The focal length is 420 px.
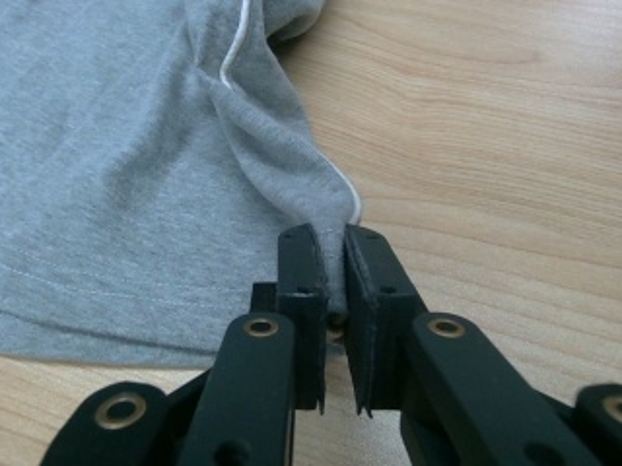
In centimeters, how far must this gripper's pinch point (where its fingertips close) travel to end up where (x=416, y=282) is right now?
4.1

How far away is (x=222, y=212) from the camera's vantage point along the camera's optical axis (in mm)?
138

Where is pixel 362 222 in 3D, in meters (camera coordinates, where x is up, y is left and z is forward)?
(0.004, -0.017, 0.145)

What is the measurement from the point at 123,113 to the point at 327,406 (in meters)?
0.14

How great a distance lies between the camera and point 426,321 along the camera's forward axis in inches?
2.89

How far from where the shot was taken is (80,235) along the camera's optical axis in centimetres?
12.9

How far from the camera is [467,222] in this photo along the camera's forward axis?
0.15 meters

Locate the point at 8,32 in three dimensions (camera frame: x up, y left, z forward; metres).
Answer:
(0.097, 0.145, 0.194)

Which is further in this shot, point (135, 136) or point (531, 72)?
point (531, 72)

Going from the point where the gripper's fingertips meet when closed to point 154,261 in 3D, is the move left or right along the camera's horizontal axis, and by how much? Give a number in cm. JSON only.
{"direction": "left", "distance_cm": 5.0}

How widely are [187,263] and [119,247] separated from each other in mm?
23

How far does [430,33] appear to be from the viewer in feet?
0.66

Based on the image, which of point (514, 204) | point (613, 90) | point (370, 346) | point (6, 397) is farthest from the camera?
point (613, 90)

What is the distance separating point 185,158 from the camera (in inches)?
6.22

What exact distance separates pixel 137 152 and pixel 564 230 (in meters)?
0.15

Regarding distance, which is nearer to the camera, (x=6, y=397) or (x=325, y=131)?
(x=6, y=397)

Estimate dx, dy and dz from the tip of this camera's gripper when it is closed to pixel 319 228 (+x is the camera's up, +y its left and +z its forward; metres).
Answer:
(0.008, 0.001, 0.006)

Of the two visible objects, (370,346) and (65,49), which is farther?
(65,49)

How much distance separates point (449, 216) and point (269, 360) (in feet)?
0.35

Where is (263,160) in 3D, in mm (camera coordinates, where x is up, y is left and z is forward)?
(26, 17, 149)

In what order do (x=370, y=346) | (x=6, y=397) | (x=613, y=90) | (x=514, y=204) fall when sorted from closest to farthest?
1. (x=370, y=346)
2. (x=6, y=397)
3. (x=514, y=204)
4. (x=613, y=90)

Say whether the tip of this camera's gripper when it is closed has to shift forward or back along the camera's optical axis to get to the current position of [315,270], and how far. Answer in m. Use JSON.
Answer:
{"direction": "back", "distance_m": 0.026}

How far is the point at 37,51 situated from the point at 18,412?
0.16 m

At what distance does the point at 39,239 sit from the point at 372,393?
112 millimetres

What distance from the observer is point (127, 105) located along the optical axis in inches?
6.71

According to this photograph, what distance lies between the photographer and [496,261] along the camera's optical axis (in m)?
0.14

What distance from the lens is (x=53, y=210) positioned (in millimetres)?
136
